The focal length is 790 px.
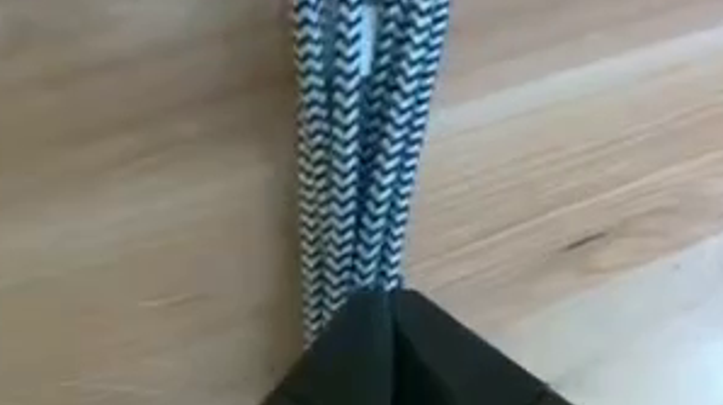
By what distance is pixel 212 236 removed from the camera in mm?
121

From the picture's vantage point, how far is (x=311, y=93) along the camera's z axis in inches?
4.55

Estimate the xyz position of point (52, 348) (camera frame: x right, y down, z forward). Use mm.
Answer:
(-46, 22, 114)

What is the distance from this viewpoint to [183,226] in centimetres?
11.9

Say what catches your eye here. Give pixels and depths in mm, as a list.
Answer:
- table (556, 18): 140 mm

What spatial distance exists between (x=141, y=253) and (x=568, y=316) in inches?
3.38

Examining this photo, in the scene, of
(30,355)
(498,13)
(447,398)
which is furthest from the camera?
(498,13)

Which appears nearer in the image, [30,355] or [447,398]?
[447,398]

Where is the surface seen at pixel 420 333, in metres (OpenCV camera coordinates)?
(0.007, 0.015, 0.090)

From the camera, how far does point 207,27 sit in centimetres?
11.3

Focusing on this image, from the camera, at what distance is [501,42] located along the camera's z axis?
13.6 cm

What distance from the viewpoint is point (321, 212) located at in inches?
4.73

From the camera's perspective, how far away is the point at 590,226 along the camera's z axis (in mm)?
155

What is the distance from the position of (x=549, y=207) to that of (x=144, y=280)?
0.076 metres

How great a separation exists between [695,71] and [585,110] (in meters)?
0.028

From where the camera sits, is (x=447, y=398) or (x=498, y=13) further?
(x=498, y=13)

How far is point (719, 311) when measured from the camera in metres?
0.177
